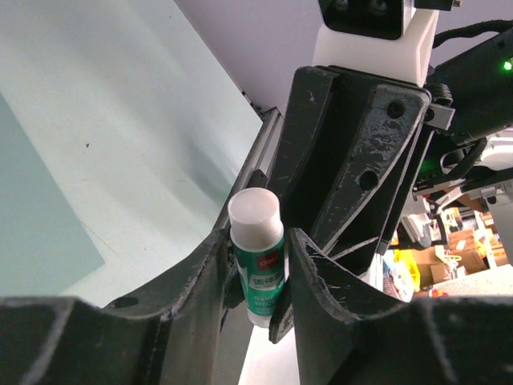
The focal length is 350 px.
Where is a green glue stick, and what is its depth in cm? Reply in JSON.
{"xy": [256, 228], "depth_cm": 11.6}
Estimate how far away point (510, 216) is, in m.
0.93
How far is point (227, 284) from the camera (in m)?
0.16
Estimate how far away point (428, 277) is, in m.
3.66
